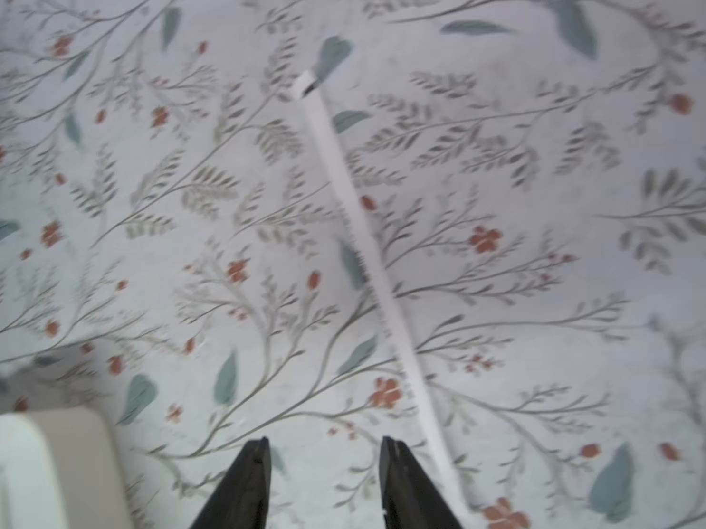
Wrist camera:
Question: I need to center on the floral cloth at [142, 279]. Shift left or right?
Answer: left

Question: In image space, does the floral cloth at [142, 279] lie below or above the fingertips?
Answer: above

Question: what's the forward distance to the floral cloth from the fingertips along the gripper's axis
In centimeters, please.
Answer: 12.0

